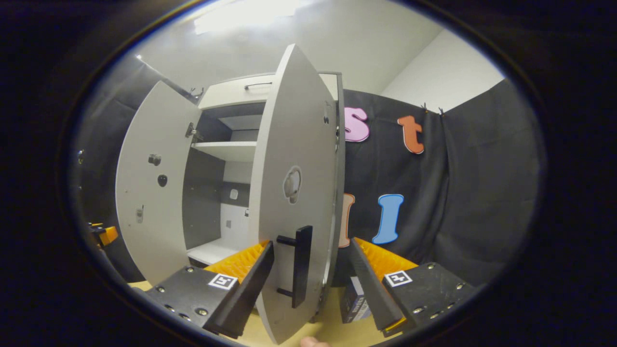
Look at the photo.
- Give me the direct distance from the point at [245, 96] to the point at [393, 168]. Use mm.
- 788 mm
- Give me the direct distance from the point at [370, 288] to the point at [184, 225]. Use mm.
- 595 mm
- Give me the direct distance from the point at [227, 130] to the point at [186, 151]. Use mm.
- 310 mm
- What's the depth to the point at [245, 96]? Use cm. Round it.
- 42 cm
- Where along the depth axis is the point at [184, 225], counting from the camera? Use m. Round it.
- 0.40 m
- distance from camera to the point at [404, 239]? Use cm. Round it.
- 74 cm
